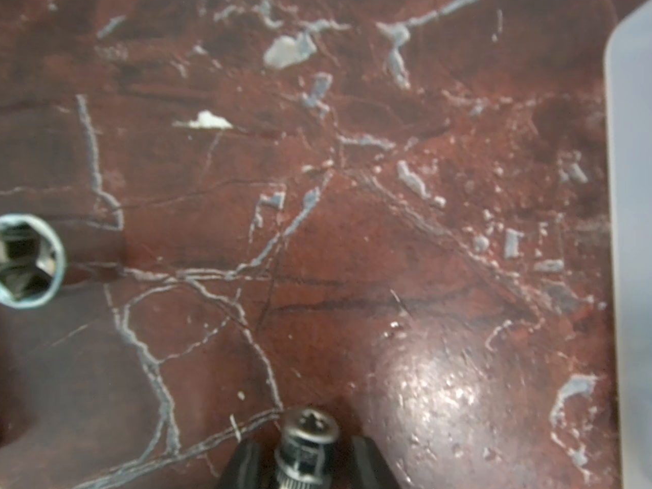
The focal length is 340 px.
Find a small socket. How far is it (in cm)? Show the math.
Location: (300, 469)
Edges: (274, 468), (331, 477)
Size in pixels = sqrt((331 - 274)^2 + (477 - 468)^2) = 58 px
Real size: about 1.5 cm
Depth = focal length * real size / size in pixels = 340 * 1.5 / 58 = 8.8 cm
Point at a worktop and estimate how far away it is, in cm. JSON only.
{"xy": [345, 191], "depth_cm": 9.1}
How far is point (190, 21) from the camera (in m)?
0.086
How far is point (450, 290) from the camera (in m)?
0.093
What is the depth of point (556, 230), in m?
0.092
